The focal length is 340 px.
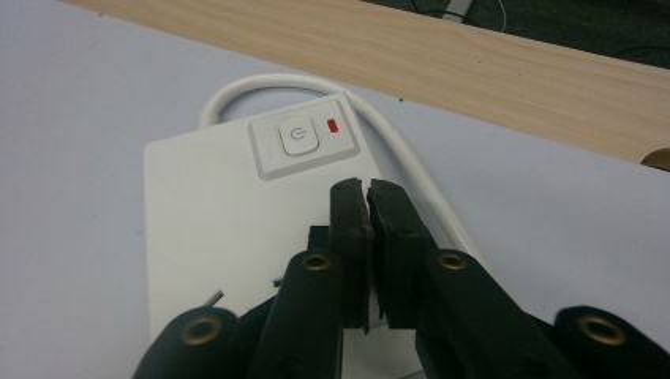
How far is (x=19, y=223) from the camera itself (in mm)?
151

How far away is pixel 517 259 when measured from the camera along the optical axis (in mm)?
131

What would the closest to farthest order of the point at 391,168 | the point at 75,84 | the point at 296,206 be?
the point at 296,206, the point at 391,168, the point at 75,84

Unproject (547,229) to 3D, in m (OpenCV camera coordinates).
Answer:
(0.085, 0.016, 0.136)

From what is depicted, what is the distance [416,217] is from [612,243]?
105 mm

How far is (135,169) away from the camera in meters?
0.162

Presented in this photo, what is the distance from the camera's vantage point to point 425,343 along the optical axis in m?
0.070

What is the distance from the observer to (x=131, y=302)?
132 millimetres

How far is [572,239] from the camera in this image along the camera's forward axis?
134 mm

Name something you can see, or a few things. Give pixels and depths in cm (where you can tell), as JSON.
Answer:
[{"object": "white cord", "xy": [395, 149]}, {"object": "small red light", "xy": [334, 123], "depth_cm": 13.4}, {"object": "white power strip", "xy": [214, 229], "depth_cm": 11.7}]

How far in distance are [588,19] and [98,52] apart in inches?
58.37

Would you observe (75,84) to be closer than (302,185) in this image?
No

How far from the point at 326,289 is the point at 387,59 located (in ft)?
0.629

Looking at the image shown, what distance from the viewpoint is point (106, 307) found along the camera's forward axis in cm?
13.1

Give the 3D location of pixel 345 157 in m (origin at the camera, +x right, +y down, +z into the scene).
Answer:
(0.004, -0.012, 0.128)

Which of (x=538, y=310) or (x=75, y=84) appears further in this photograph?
(x=75, y=84)

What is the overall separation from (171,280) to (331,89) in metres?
0.113

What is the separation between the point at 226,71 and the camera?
19.0cm
